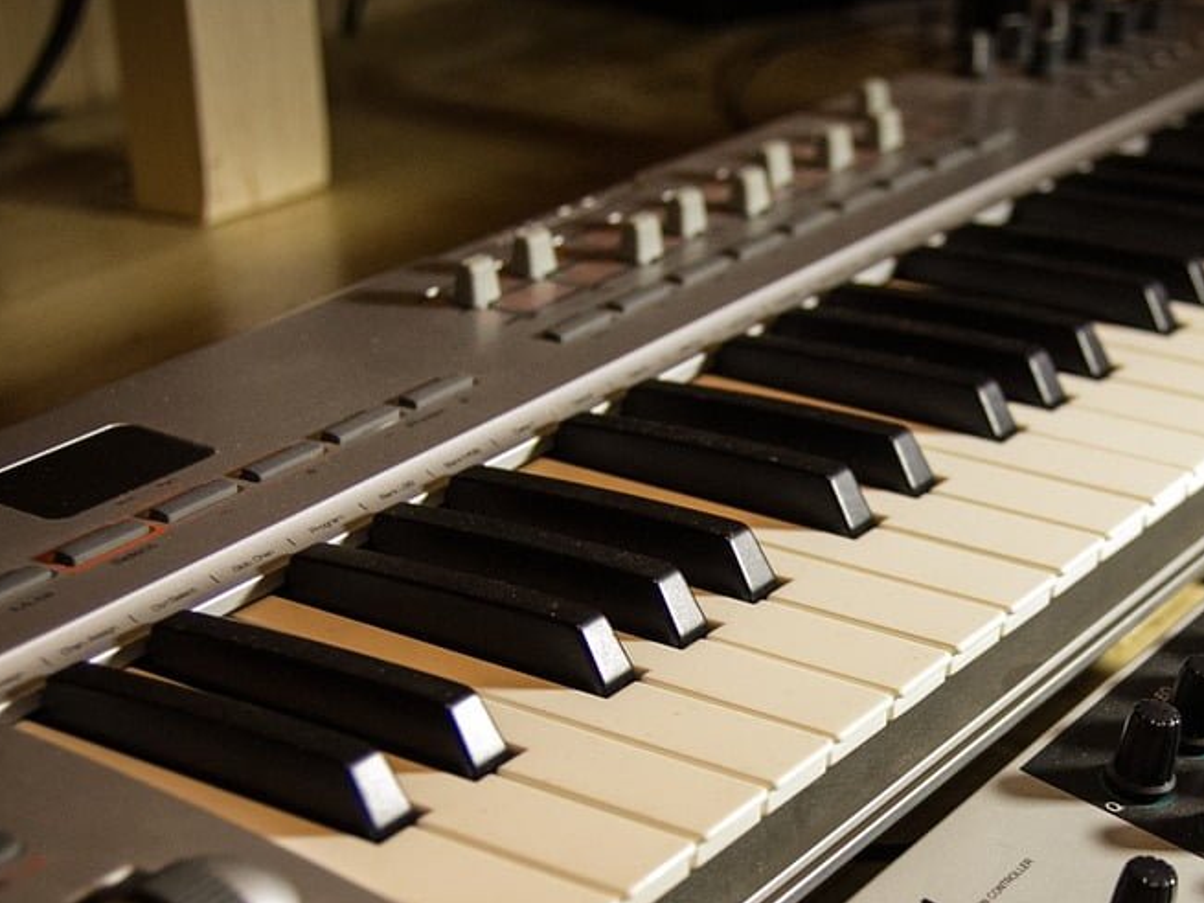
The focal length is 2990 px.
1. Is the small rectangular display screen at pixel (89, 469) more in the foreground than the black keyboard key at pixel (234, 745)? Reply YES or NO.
NO.
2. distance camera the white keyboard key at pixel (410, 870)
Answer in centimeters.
52.4 cm.
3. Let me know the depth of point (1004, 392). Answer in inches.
28.2 in.
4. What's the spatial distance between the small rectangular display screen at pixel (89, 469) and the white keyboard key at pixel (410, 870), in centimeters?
16.5 cm.
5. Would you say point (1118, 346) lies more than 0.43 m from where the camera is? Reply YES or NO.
YES.
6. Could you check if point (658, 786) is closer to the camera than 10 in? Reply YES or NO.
NO.
